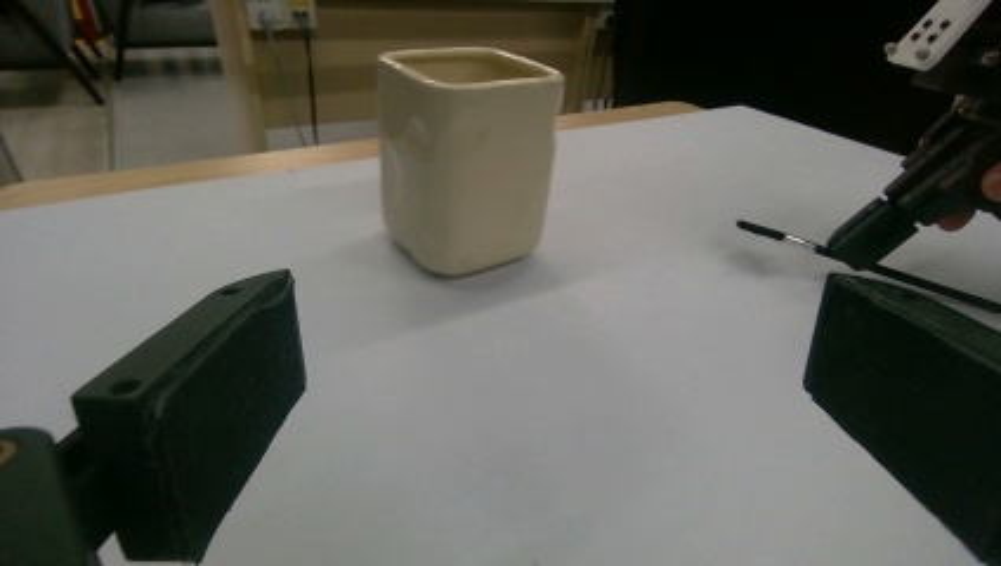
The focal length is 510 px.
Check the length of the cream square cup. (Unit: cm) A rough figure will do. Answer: 13 cm.
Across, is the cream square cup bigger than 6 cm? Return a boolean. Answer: True
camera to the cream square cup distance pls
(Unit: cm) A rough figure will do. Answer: 23 cm.
